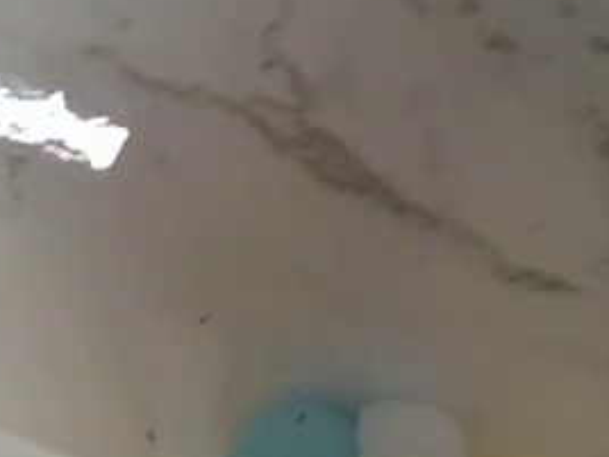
Question: camera to the spot at column 205, row 264 distance pls
Answer in centimetres. Format: JSON
Answer: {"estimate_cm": 8.5}

Question: The spot at column 544, row 117 — depth in centimetres? Format: JSON
Answer: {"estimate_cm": 7.3}

Question: What is the distance between the camera and the spot at column 121, row 67 in centimetres? Format: JSON
Answer: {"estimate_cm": 7.6}

Question: Let me know the depth of the spot at column 466, row 335. Answer in centimetres. Format: JSON
Answer: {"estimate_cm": 8.4}

Question: What is the direct line distance between the spot at column 466, row 335 and the spot at column 207, row 98 in centimetres? Format: JSON
Answer: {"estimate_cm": 3.2}

Question: Looking at this photo, what's the depth of the spot at column 294, row 180 in centimetres? Format: JSON
Answer: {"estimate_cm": 7.9}

Question: Checking: how far is the spot at column 207, row 98 from my camera right now in centimetres? Format: JSON
Answer: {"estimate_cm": 7.6}

Question: What's the distance from my viewpoint to the spot at column 607, row 62 in centimetres? Format: JSON
Answer: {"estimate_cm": 7.0}

